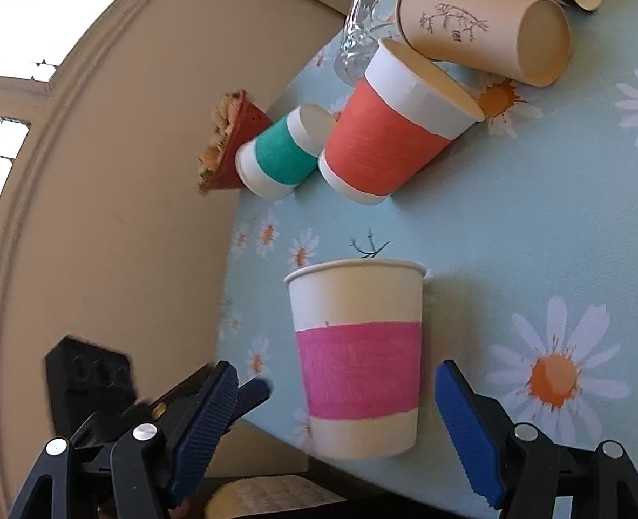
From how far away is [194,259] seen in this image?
0.764 metres

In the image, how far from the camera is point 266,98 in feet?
3.276

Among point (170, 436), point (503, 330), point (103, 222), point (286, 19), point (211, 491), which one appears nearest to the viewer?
point (170, 436)

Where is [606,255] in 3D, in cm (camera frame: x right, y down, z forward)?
(11.6, -0.4, 9.6)

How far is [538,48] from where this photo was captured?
0.357 ft

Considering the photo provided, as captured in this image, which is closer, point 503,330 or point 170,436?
point 170,436

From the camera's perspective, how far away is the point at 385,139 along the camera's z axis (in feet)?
0.540

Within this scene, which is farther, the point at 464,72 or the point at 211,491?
the point at 211,491

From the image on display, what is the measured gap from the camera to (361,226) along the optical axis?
0.248 meters

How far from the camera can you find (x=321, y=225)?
0.298 meters

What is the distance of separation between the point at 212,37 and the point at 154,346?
3.268 feet

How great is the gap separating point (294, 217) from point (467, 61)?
0.241 m

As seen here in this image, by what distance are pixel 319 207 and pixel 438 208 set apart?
14.4 centimetres

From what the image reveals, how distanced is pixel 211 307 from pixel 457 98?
2.383 ft

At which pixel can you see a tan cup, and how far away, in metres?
(485, 35), 0.117 metres

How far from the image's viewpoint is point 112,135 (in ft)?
2.265

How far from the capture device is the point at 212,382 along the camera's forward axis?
97mm

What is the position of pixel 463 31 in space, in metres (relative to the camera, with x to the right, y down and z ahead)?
(0.071, -0.118, 0.127)
